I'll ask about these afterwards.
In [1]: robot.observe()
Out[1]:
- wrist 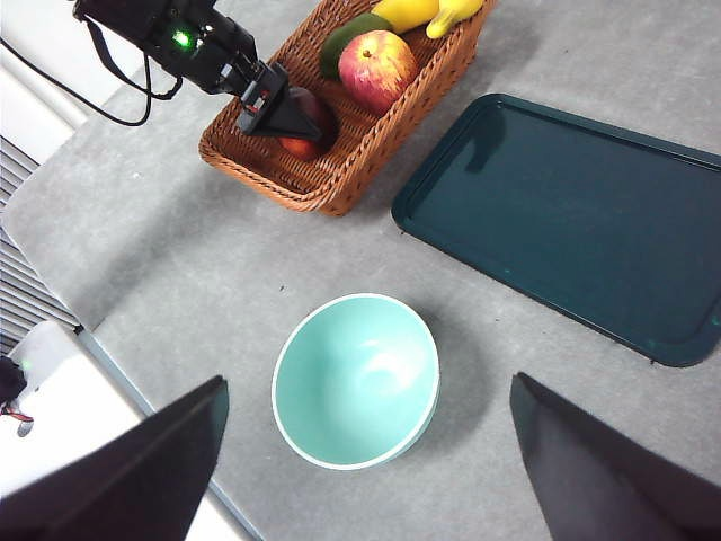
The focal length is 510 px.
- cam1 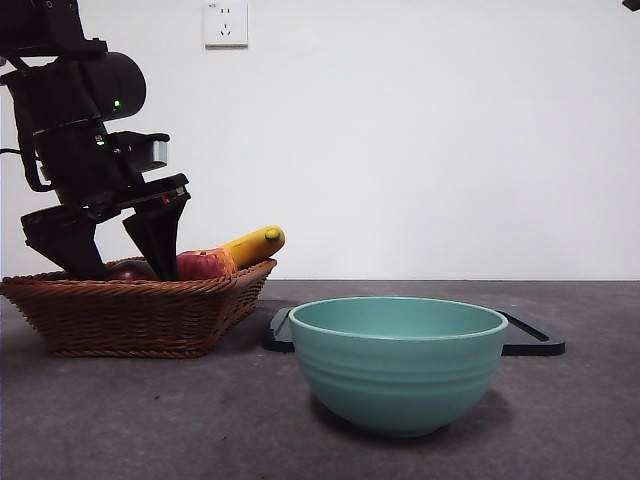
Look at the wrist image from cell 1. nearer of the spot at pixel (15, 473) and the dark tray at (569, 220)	the dark tray at (569, 220)
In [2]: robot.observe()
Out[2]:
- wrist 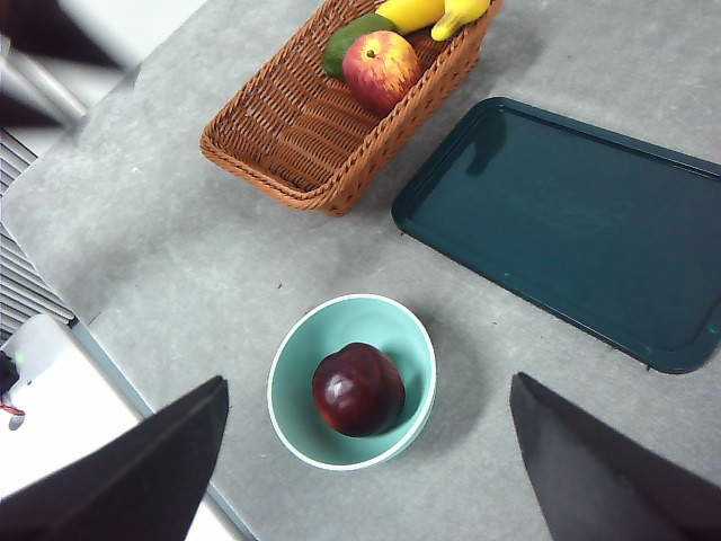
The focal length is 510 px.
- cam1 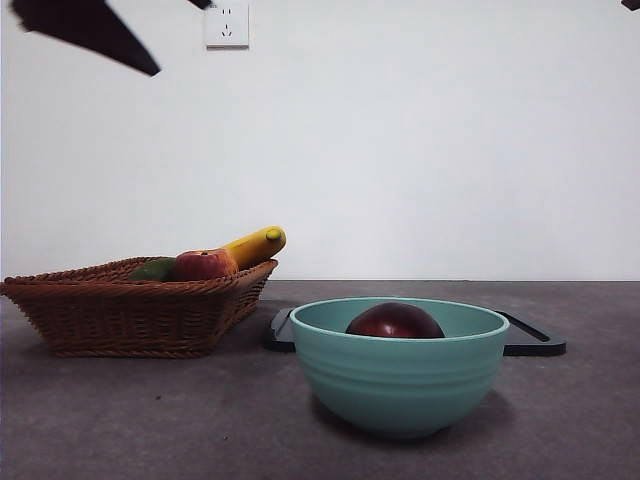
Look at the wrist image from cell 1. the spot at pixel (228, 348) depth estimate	18.0 inches
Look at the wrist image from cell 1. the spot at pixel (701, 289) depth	13.3 inches
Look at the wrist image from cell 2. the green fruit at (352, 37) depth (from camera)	19.6 inches
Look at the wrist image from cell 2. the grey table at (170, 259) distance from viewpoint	21.0 inches
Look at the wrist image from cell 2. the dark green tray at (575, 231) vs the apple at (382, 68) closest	the dark green tray
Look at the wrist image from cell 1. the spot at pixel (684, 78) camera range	16.8 inches
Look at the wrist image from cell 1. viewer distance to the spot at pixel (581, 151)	16.7 inches
